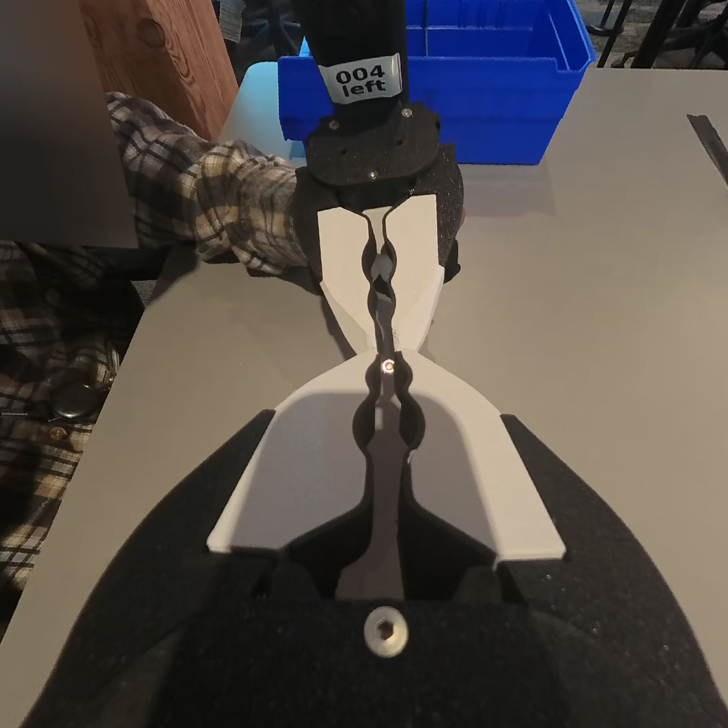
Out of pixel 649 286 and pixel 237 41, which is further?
pixel 237 41

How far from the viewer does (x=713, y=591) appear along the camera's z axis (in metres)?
0.204

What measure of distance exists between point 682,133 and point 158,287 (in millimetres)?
619

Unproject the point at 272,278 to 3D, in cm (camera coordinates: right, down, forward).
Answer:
(-8.5, -8.0, 35.6)

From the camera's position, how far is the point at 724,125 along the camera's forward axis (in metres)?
0.432

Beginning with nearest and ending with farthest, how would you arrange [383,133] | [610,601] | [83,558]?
[610,601], [383,133], [83,558]

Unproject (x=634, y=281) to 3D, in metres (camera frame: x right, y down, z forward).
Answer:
(0.253, -0.076, 0.325)

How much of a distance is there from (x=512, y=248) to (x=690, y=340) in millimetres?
173

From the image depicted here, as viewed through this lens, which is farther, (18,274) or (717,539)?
(18,274)

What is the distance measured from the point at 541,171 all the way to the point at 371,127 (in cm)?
29.8

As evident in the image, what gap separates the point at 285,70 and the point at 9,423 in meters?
0.374

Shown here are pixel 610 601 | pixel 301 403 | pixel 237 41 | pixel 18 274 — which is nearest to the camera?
pixel 610 601

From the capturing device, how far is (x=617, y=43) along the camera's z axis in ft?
6.760

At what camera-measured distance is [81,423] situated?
33.3cm

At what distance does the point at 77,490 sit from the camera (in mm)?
268

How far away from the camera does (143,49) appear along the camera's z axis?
1.889ft

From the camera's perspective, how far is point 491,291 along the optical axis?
0.330 meters

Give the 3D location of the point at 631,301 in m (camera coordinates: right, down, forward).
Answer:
(0.242, -0.055, 0.314)

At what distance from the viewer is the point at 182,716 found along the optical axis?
0.041 meters

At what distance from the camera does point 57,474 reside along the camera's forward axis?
1.045 ft

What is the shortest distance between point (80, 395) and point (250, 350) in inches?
5.57

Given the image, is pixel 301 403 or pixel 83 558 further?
pixel 83 558

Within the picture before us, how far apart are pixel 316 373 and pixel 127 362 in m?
0.159
